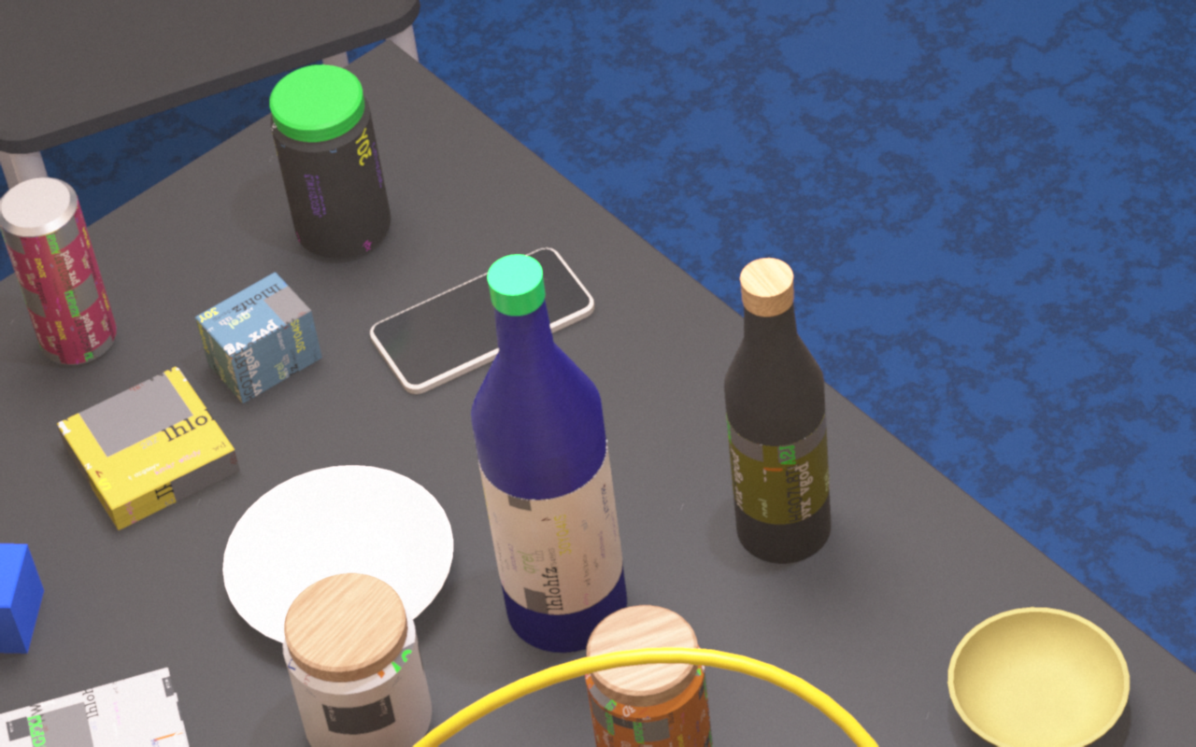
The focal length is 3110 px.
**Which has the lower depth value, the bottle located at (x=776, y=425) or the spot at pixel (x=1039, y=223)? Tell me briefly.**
The bottle located at (x=776, y=425) is in front.

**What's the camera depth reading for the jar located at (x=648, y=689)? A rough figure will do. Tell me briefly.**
1.7m or so.

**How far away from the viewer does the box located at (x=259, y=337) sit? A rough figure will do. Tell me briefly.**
The camera is 2.0m from the box located at (x=259, y=337).

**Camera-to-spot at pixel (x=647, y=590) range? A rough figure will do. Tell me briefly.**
Roughly 1.9m from the viewpoint.

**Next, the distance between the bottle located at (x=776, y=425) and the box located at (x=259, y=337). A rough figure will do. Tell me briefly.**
The distance is about 0.4m.

